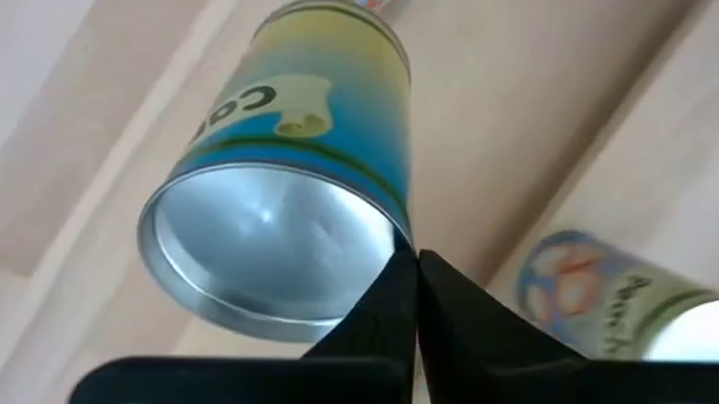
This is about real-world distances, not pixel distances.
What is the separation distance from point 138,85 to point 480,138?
21.6 cm

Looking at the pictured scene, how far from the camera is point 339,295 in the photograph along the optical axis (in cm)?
12.6

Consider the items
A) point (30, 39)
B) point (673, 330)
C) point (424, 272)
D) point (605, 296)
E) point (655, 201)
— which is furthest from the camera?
point (655, 201)

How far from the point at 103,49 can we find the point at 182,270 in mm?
191

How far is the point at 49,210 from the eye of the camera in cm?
26.1

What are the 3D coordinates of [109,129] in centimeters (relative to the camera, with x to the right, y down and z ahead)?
(-14.6, -4.2, 25.6)

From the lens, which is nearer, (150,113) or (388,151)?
(388,151)

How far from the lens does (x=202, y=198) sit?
0.371ft

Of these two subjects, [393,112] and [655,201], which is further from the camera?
[655,201]

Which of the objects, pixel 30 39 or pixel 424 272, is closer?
pixel 424 272

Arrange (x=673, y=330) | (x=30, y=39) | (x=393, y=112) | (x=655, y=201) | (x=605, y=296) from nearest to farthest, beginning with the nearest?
(x=393, y=112)
(x=673, y=330)
(x=605, y=296)
(x=30, y=39)
(x=655, y=201)

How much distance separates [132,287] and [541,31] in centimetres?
31.4

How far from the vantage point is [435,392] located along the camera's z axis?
0.083m

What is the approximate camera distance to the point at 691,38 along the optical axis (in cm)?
25.3

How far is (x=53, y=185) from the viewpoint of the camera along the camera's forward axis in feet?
0.846

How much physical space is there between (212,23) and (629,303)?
0.262 metres

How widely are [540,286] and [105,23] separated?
287 mm

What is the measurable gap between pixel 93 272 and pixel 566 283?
10.93 inches

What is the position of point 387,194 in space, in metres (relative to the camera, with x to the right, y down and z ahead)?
(0.006, -0.002, 0.098)

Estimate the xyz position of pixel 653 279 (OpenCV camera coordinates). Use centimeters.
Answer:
(13.6, 3.6, 19.6)

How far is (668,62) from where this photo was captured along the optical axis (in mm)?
254

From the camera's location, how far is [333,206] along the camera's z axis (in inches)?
4.57

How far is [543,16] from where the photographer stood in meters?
0.283
